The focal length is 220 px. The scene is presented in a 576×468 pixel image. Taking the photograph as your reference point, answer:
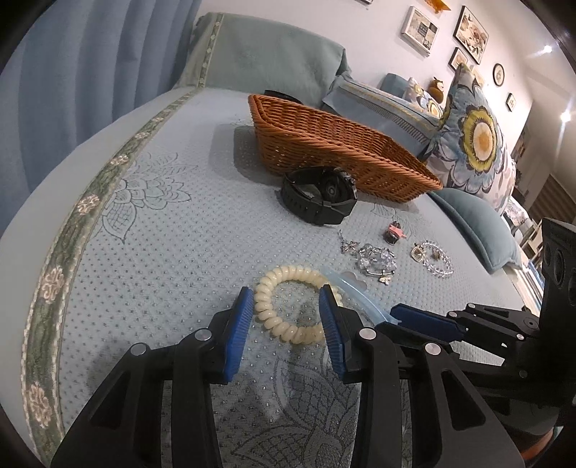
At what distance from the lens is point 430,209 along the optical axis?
372 millimetres

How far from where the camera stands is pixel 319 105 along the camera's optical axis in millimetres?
1011

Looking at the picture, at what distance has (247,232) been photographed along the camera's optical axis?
0.545 feet

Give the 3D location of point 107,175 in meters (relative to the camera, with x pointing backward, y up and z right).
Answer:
(-0.168, 0.066, -0.189)

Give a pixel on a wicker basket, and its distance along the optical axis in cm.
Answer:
(324, 144), 19.2 cm

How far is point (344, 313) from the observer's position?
0.299ft

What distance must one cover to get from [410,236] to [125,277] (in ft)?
0.935

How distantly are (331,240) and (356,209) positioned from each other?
7.4 cm

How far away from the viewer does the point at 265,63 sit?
830 mm

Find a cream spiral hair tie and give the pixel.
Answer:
[288, 299]

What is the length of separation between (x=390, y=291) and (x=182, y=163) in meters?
0.242

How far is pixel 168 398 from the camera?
0.239 ft

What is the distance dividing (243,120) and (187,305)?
378mm

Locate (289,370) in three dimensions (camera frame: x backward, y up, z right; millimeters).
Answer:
(-102, -70, 1)

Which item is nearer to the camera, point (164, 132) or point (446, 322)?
point (446, 322)

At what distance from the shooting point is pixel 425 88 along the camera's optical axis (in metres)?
1.171

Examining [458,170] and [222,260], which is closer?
[222,260]

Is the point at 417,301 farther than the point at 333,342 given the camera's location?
Yes

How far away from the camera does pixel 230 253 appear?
0.147m
